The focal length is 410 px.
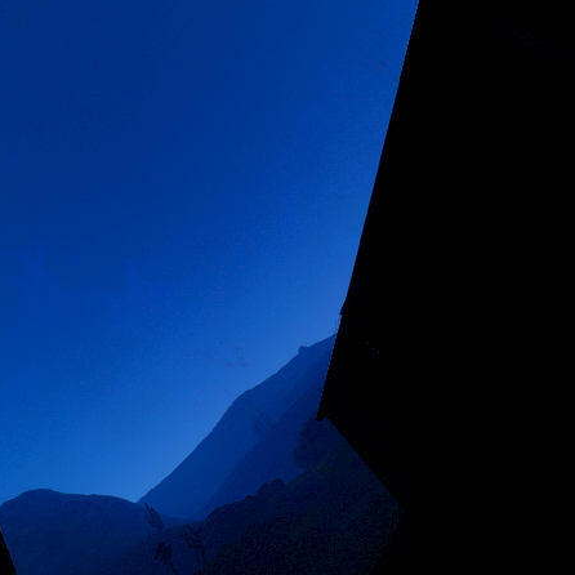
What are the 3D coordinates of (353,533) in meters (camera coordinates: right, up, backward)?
(4.54, -16.74, -28.73)

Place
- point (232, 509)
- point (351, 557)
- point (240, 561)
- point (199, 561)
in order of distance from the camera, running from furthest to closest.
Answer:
point (232, 509), point (199, 561), point (240, 561), point (351, 557)

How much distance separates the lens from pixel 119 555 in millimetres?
55212

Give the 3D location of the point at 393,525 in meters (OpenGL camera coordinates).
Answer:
(5.54, -12.35, -21.88)

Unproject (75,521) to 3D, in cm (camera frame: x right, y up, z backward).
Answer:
(-3325, -3658, -6570)

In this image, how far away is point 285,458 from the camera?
252 ft

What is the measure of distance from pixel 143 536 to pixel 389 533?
5506 centimetres

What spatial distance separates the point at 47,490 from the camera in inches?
3156

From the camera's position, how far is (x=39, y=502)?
242 feet

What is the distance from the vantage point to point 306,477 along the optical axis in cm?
4646

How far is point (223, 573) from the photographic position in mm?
27599

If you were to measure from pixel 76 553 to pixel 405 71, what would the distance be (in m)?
71.6

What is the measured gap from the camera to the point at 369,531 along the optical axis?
83.6ft

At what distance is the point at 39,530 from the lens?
62.8 meters

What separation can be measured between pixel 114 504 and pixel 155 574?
3239 cm

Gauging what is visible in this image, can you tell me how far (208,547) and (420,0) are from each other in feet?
168

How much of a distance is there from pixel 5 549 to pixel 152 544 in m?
53.1

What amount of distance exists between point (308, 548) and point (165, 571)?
2735 centimetres

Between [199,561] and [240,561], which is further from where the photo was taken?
[199,561]

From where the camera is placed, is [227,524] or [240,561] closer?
[240,561]

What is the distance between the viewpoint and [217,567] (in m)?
28.6

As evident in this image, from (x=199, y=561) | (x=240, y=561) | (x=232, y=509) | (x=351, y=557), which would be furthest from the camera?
(x=232, y=509)
